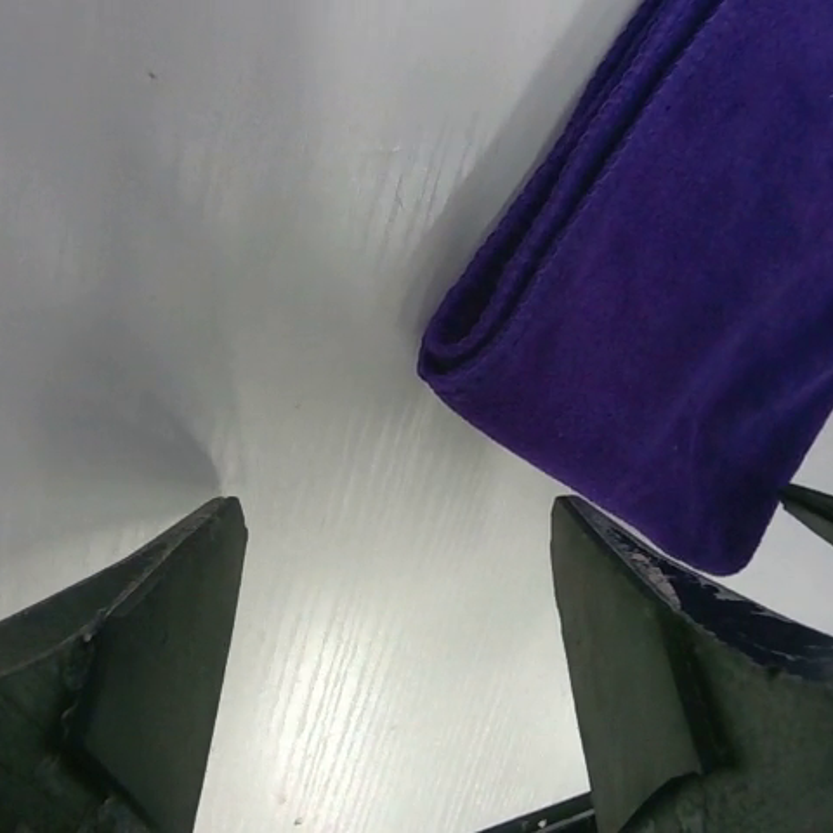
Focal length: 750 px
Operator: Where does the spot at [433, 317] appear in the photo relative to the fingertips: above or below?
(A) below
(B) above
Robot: (B) above
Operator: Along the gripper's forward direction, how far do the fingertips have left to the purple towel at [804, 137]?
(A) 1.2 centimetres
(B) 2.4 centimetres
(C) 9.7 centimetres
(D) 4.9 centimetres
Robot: (C) 9.7 centimetres
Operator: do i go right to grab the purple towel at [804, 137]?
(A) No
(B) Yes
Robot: (B) Yes
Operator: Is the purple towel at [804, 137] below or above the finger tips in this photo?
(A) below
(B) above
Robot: (B) above
